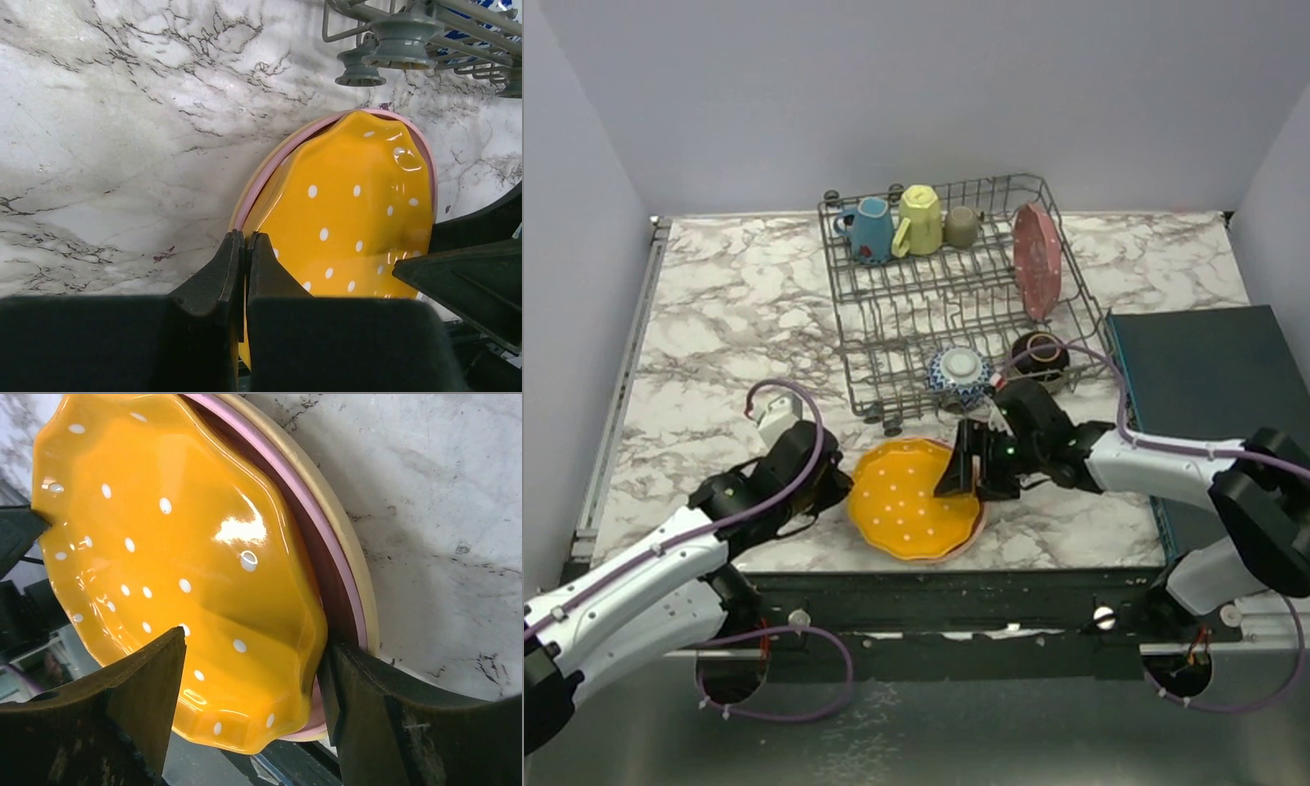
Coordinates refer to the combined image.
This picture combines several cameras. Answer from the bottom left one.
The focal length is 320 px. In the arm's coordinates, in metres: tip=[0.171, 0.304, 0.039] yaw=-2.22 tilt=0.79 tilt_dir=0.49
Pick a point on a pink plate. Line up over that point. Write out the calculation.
Pink plate: at (330, 561)
Going straight down, the gripper lands at: (257, 629)
Offset right in the image: about 0.029 m
Offset up in the image: about 0.042 m
Image right, in the arm's axes = (cos(yaw), sin(yaw)) = (cos(-2.22), sin(-2.22)) = (-0.605, -0.797)
Image up, in the arm's axes = (-sin(yaw), cos(yaw)) = (0.797, -0.605)
Move = offset right * image right + offset up * image up = 0.029 * (-0.605, -0.797) + 0.042 * (0.797, -0.605) = (0.016, -0.049) m
New position = tip + move = (0.171, 0.304) + (0.016, -0.049) = (0.187, 0.255) m
Length of the move = sqrt(0.016^2 + (-0.049)^2) = 0.052 m
Already lined up (within 0.02 m)? 0.052 >= 0.02, so no
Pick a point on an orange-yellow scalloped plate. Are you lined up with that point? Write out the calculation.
Orange-yellow scalloped plate: at (163, 534)
Going straight down, the gripper lands at: (257, 629)
Offset right in the image: about -0.056 m
Offset up in the image: about 0.036 m
Image right, in the arm's axes = (cos(yaw), sin(yaw)) = (cos(-2.22), sin(-2.22)) = (-0.605, -0.797)
Image up, in the arm's axes = (-sin(yaw), cos(yaw)) = (0.797, -0.605)
Move = offset right * image right + offset up * image up = -0.056 * (-0.605, -0.797) + 0.036 * (0.797, -0.605) = (0.063, 0.023) m
New position = tip + move = (0.171, 0.304) + (0.063, 0.023) = (0.234, 0.327) m
Length of the move = sqrt(0.063^2 + 0.023^2) = 0.067 m
Lined up (within 0.02 m)? 0.067 >= 0.02, so no
